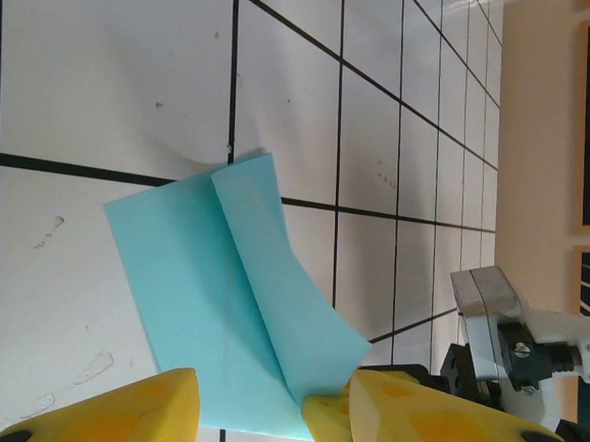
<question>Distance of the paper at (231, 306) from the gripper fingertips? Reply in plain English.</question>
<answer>The gap between the jaw tips and the paper at (231, 306) is about 107 millimeters.</answer>
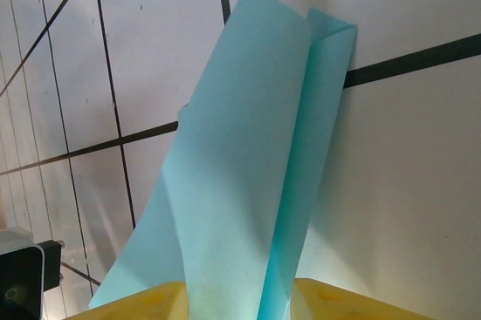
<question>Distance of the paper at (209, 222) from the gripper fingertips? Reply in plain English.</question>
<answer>The gap between the jaw tips and the paper at (209, 222) is about 22 millimeters.</answer>
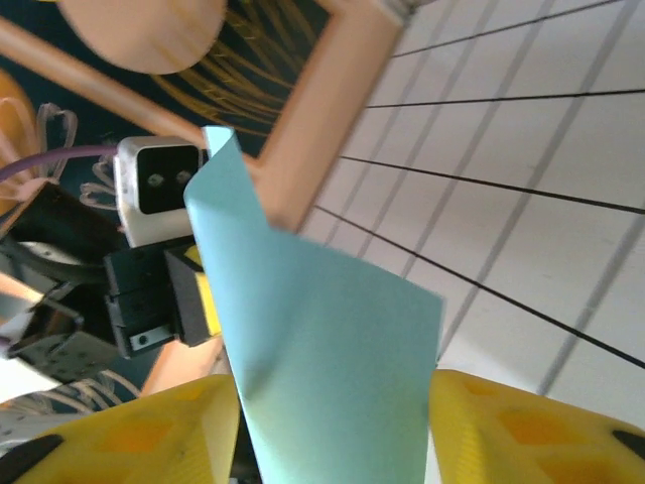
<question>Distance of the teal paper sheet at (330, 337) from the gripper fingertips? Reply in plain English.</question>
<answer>The gap between the jaw tips and the teal paper sheet at (330, 337) is about 13 millimeters.</answer>
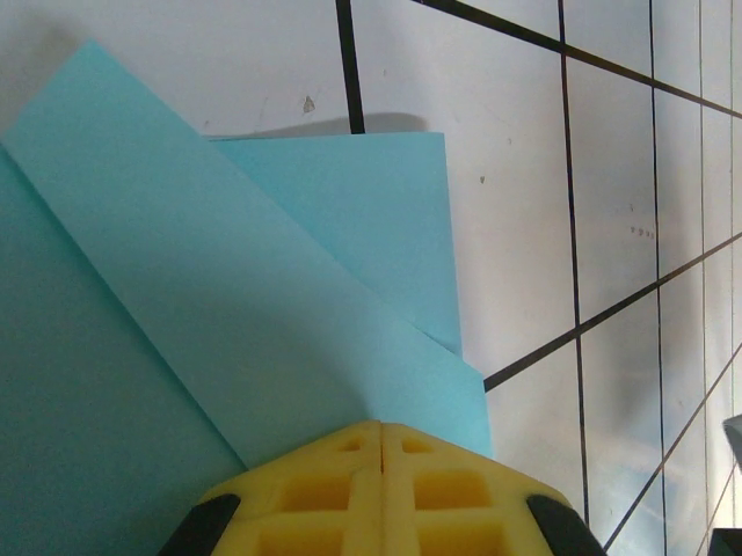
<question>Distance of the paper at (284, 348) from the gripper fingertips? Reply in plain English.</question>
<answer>The gap between the jaw tips and the paper at (284, 348) is about 32 millimeters.</answer>
